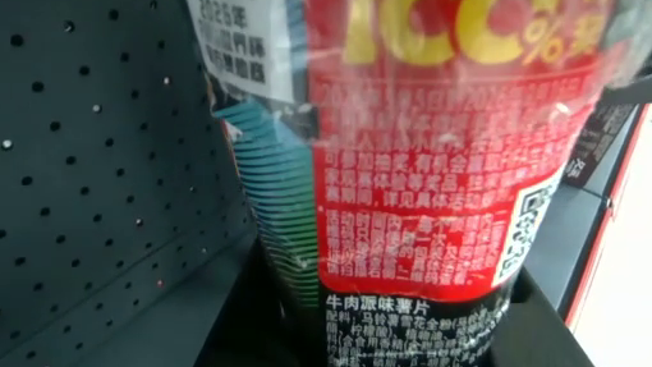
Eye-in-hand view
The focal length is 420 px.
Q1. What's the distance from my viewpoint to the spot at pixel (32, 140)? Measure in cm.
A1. 23.9 cm or so.

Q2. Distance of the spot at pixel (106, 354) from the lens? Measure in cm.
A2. 31.8 cm.

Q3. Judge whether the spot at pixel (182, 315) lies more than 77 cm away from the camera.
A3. No.

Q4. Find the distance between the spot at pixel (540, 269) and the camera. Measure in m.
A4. 0.419 m.

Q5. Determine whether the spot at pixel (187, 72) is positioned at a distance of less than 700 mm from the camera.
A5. Yes.

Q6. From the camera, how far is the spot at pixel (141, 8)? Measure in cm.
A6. Somewhere near 25.7 cm.

